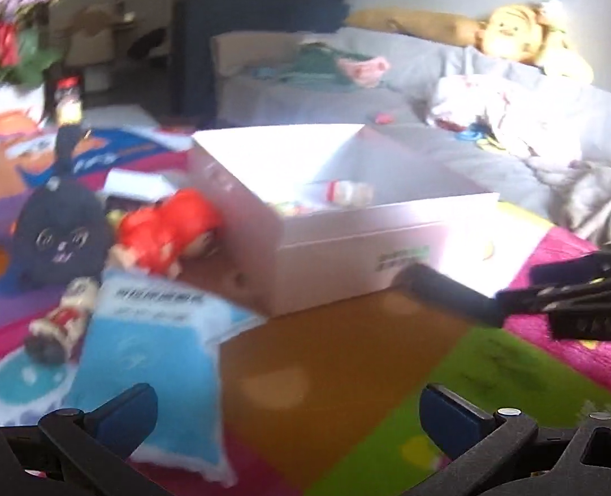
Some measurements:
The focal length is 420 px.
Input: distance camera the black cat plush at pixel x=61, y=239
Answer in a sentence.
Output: I'd say 23.2 cm.
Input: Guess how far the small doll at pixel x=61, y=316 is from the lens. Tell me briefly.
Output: Estimated at 20.0 cm.
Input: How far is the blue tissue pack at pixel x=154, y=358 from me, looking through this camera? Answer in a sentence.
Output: It's 16.3 cm away.
